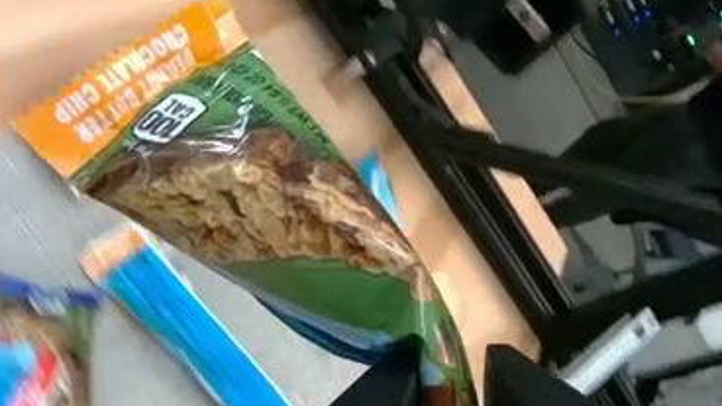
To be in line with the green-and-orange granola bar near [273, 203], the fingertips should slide 3.1 centimetres left.
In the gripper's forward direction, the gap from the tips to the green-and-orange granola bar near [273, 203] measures 0.8 centimetres.
